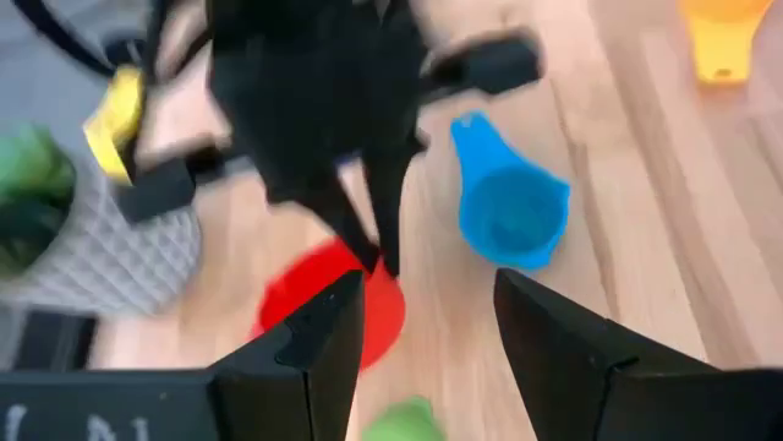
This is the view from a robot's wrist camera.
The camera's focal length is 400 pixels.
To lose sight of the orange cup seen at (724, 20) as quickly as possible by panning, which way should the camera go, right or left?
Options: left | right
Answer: left
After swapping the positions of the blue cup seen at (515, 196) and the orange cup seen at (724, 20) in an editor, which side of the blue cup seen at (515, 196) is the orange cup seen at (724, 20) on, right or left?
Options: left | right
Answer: left
